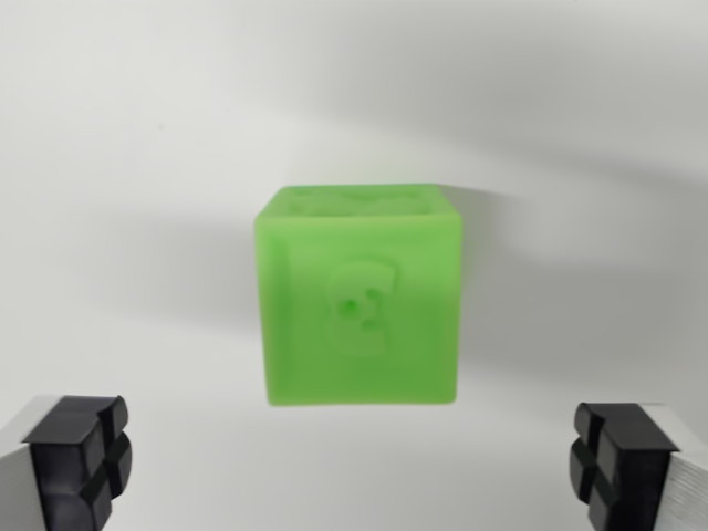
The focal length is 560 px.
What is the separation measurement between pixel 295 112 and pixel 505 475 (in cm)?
15.9

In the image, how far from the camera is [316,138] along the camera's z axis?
7.38 inches

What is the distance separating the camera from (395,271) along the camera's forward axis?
0.478ft

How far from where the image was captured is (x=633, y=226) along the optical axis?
0.194 m

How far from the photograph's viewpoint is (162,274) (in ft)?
0.662

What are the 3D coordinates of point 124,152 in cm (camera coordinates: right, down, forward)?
(-8.0, -3.9, 18.9)

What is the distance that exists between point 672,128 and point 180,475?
22.0cm

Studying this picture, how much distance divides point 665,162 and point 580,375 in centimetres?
8.1

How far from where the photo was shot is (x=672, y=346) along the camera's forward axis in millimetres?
207

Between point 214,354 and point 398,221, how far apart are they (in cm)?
10.3

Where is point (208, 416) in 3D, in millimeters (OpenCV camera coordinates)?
(-60, 58, 218)

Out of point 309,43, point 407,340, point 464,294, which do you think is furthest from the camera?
point 464,294

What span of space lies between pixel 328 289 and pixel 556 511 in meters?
0.151

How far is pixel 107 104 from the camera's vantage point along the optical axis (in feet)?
0.607

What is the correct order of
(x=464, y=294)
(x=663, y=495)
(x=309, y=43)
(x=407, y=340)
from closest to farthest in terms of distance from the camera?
(x=663, y=495)
(x=407, y=340)
(x=309, y=43)
(x=464, y=294)

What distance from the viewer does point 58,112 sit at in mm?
186

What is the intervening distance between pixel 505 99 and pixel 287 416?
0.140 m

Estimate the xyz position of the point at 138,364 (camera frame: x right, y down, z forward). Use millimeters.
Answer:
(-84, 37, 212)

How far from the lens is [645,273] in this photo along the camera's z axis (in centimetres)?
19.9

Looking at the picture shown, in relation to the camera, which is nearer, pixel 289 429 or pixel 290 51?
pixel 290 51

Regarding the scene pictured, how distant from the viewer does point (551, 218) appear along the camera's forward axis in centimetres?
19.4

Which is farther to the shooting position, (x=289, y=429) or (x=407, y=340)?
(x=289, y=429)

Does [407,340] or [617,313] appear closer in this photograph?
[407,340]
